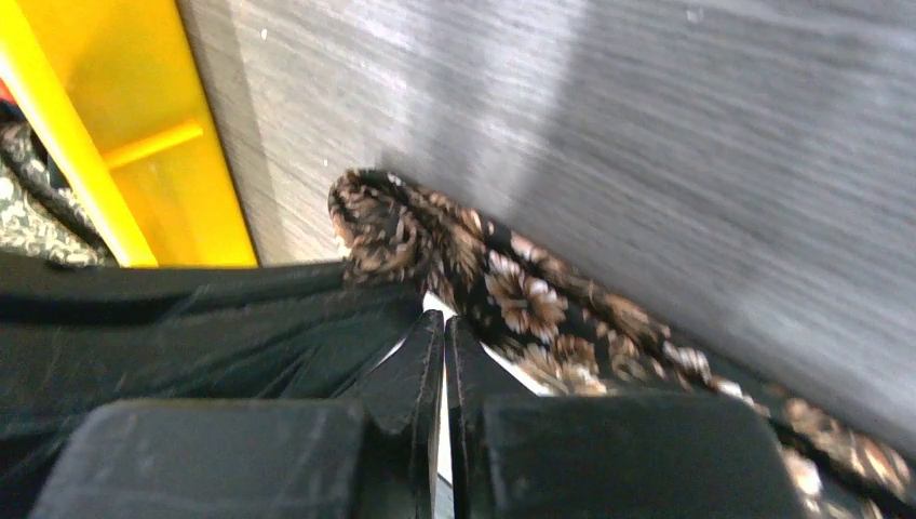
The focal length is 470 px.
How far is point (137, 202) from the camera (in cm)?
19.2
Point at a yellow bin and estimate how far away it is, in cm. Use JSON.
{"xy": [206, 172], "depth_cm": 21.7}
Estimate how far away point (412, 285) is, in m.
0.137
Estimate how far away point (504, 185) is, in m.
0.119
